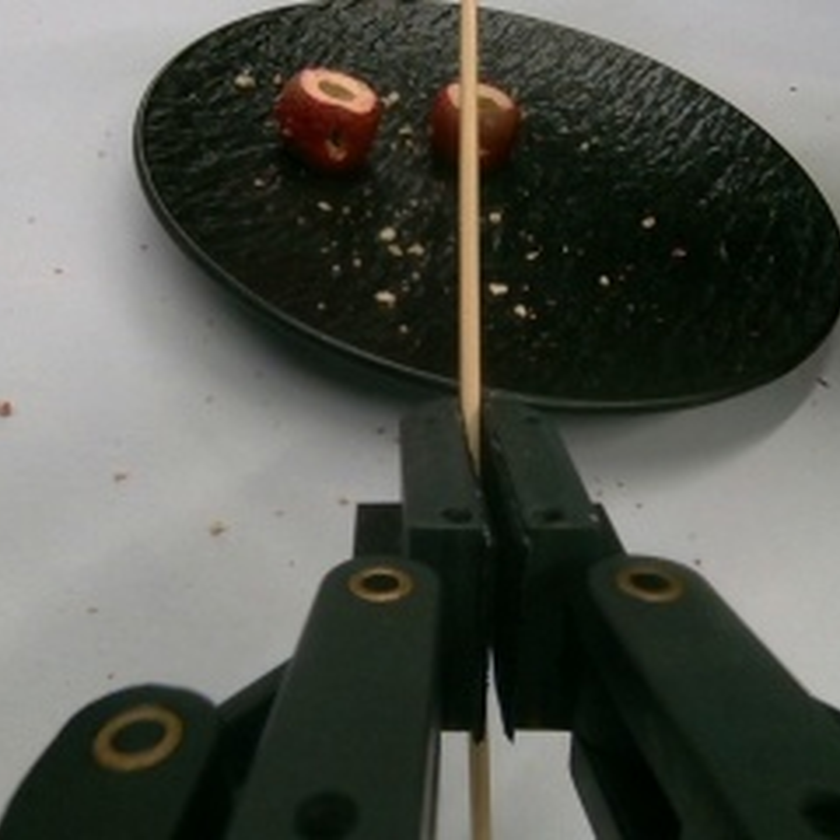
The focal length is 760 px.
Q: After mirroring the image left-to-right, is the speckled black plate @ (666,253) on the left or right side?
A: Left
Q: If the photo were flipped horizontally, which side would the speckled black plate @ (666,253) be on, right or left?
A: Left
